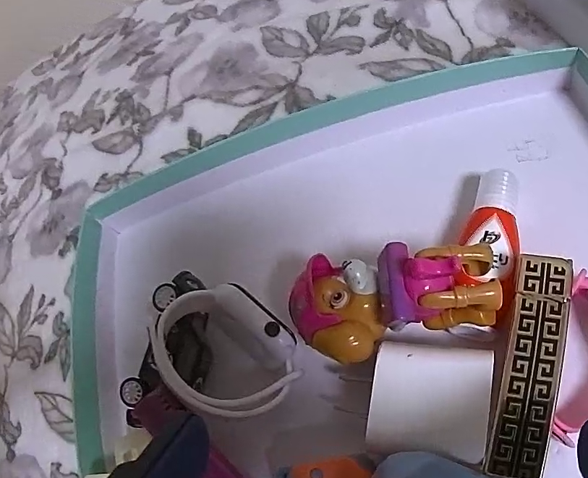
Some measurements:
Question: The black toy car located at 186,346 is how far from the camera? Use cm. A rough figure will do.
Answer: 18 centimetres.

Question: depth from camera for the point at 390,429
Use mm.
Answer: 139 millimetres.

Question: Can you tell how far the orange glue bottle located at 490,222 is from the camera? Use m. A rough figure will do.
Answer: 0.17 metres.

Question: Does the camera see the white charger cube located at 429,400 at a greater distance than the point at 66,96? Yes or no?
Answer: No.

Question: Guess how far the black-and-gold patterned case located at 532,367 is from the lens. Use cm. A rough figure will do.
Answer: 13 centimetres.

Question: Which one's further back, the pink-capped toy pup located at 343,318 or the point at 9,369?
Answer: The point at 9,369.

